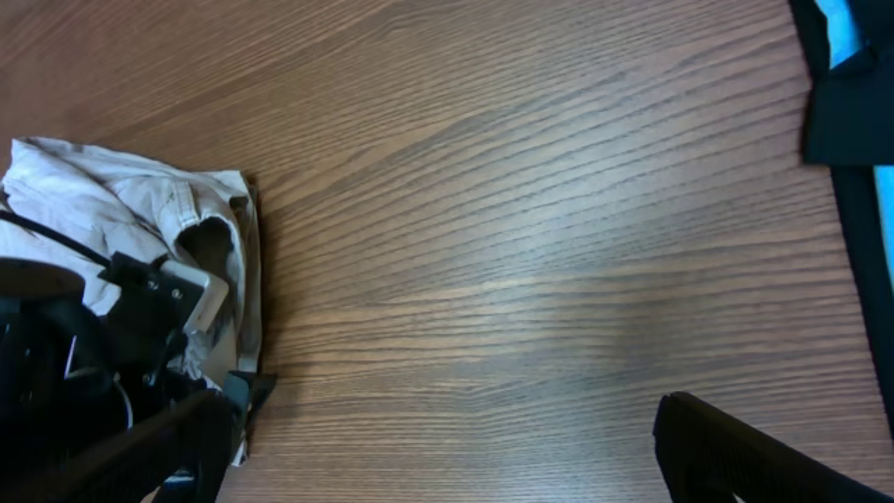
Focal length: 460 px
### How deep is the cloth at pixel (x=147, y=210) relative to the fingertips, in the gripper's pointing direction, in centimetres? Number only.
24.0

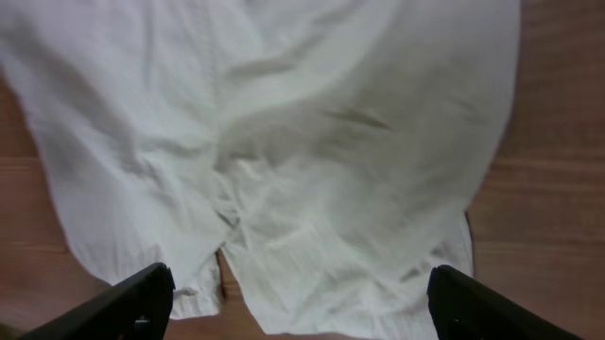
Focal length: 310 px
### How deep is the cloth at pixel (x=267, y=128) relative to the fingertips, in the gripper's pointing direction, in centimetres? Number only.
21.3

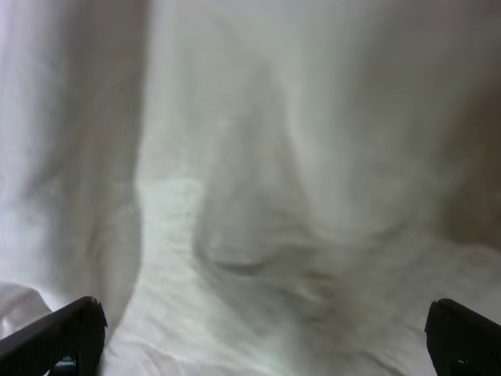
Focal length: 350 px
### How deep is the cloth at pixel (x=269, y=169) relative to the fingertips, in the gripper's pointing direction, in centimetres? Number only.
5.5

